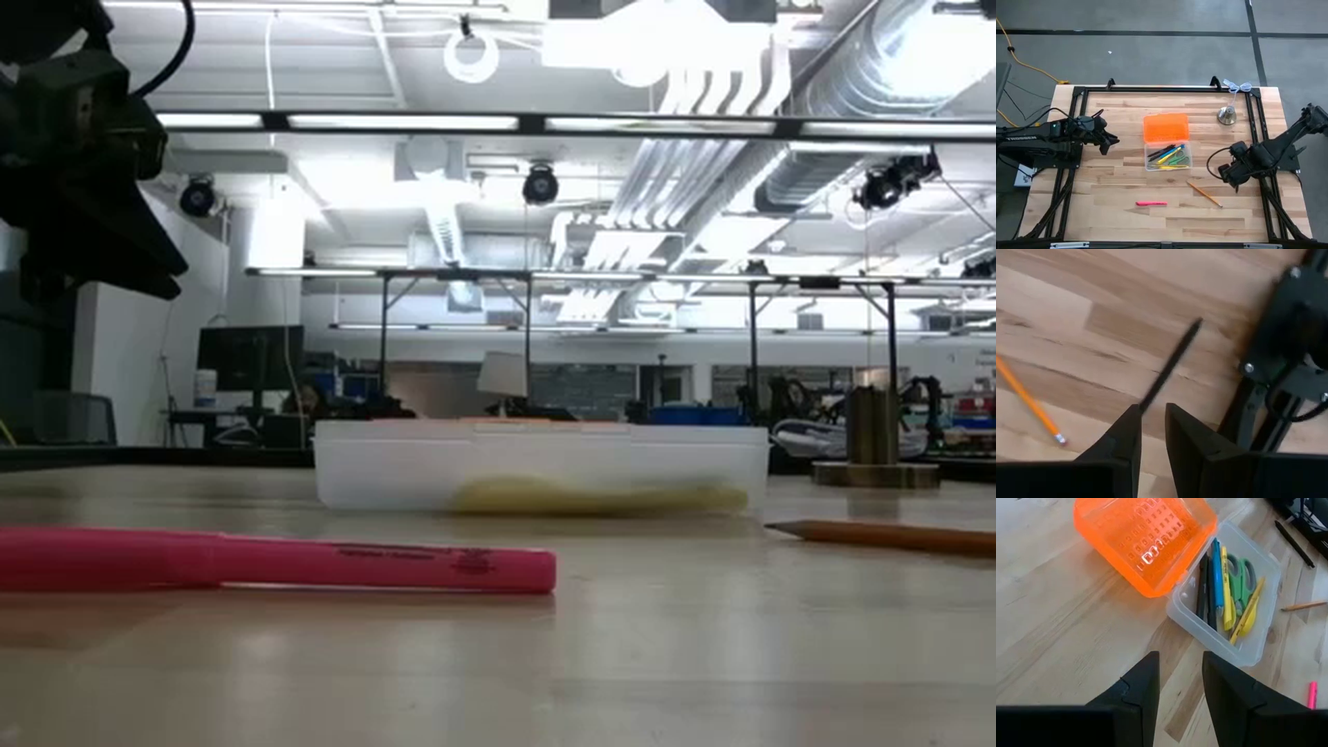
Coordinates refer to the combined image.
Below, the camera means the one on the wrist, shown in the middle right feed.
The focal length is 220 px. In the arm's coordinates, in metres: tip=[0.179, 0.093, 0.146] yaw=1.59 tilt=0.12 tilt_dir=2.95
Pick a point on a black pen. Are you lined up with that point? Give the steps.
Black pen: at (1171, 362)
Going straight down, the gripper lands at: (1136, 356)
Error right in the picture ≈ 0.042 m
Error up in the picture ≈ -0.009 m
Picture right, in the arm's axes = (cos(yaw), sin(yaw)) = (cos(1.59), sin(1.59)) = (-0.019, 1.000)
Picture up, in the arm's axes = (-sin(yaw), cos(yaw)) = (-1.000, -0.019)
Move = error right × picture right + error up × picture up = 0.042 × (-0.019, 1.000) + (-0.009) × (-1.000, -0.019) = (0.008, 0.042) m
New position = tip + move = (0.179, 0.093) + (0.008, 0.042) = (0.187, 0.135) m
Length of the move = √(0.008² + 0.042²) = 0.043 m
Lined up (within 0.02 m)? 0.043 ≥ 0.02, so no
